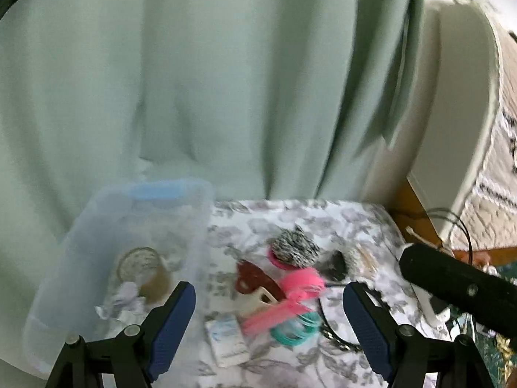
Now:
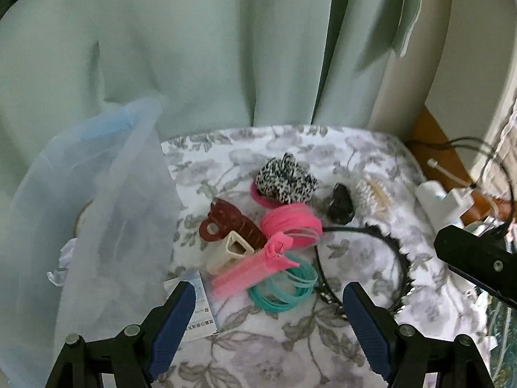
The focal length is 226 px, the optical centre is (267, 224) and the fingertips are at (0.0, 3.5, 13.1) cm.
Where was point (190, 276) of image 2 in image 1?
[225, 319]
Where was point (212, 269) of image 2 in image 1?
[244, 314]
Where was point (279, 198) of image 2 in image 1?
[293, 263]
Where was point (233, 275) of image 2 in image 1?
[260, 318]
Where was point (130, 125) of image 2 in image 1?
[181, 196]
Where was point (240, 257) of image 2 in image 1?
[268, 306]
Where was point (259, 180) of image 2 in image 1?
[275, 247]
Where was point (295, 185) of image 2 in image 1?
[303, 252]
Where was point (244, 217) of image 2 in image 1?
[267, 276]
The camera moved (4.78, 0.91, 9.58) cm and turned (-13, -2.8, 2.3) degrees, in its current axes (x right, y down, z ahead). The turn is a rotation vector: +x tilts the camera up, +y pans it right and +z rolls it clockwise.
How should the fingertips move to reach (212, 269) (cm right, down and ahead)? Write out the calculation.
Match in image 1: (244, 314)
Lens distortion: small
Without the rotation = (244, 314) rotated by (13, 2.8, -2.3) degrees = (259, 259)
Disparity in x = 259 - 212 = 47 px
Pixels from centre = 259 - 267 = -8 px
Depth = (focal length · move right - pixels from centre · move ahead) / disparity = (226 · 4.78 - (-8) · 9.58) / 47 = (1080.28 - (-76.64)) / 47 = 1156.92 / 47 = 24.6 cm
Right of the camera ≈ -6.2 cm
Down from the camera ≈ 5.0 cm
Offset = (right, down, depth) - fingertips = (-6.2, 5.0, 24.6) - (0.0, 3.5, 13.1) = (-6.2, 1.5, 11.5) cm
If I closed now, would that point be between the fingertips? no
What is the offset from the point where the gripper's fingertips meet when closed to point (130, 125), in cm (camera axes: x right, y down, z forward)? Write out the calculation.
Match in image 1: (181, 196)
Lens distortion: too large to triangulate
Depth ≈ 21.6 cm
Right of the camera ≈ -16.5 cm
Down from the camera ≈ -11.9 cm
Offset = (right, down, depth) - fingertips = (-16.5, -11.9, 21.6) - (0.0, 3.5, 13.1) = (-16.5, -15.4, 8.5) cm
If I closed now, would that point be between the fingertips? no
